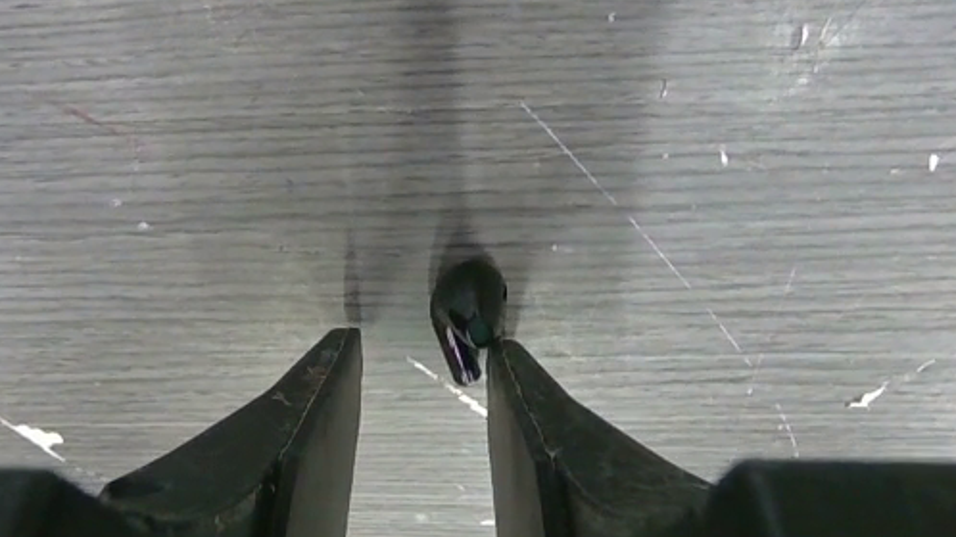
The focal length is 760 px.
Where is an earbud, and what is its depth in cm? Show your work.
Pixel: (469, 309)
Edges: (432, 321), (503, 321)
Apparent size = 503 − 432 = 71 px
Real size ≈ 1.4 cm
Depth = focal length × real size ÷ apparent size = 760 × 1.4 ÷ 71 = 15.0 cm
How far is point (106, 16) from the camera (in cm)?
11.6
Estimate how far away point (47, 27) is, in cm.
11.8
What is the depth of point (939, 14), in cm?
10.9
